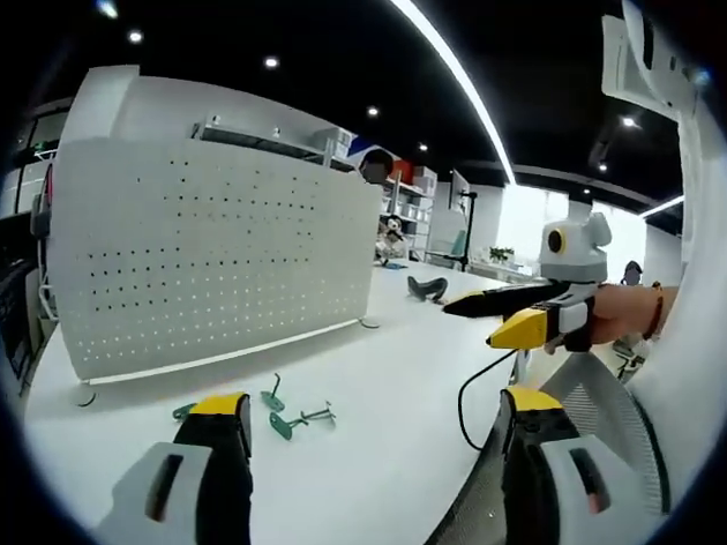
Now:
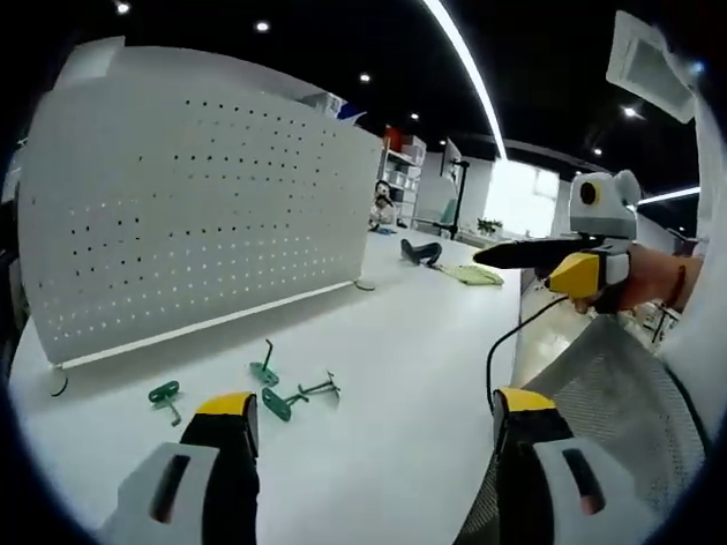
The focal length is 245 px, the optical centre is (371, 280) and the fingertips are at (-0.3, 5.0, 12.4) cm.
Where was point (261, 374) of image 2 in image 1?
[269, 401]
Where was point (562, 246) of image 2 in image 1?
[529, 294]
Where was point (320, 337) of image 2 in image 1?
[324, 372]
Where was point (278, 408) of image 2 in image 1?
[283, 429]
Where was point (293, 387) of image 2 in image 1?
[297, 413]
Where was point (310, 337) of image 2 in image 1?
[315, 371]
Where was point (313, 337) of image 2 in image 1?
[317, 372]
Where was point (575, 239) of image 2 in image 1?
[544, 285]
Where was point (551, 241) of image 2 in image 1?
[519, 289]
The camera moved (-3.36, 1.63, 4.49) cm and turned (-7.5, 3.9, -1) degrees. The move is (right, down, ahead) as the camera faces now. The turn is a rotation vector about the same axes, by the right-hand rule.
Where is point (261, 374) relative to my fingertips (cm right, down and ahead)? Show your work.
In image 1: (269, 401)
Lens distortion: too large to triangulate
Estimated depth ~ 25.7 cm
Right of the camera ~ -13.3 cm
Down from the camera ~ 11.3 cm
From the fingertips = (right, down, depth) - fingertips = (-13.3, 11.3, 25.7) - (-0.3, 5.0, 12.4) = (-13.0, 6.3, 13.3) cm
Between the fingers? no
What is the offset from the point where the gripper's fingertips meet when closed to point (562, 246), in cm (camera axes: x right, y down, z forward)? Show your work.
In image 1: (529, 294)
Lens distortion: too large to triangulate
Estimated depth ~ 18.9 cm
Right of the camera ~ 19.2 cm
Down from the camera ~ -3.4 cm
From the fingertips = (right, down, depth) - fingertips = (19.2, -3.4, 18.9) - (-0.3, 5.0, 12.4) = (19.5, -8.4, 6.5) cm
Between the fingers? no
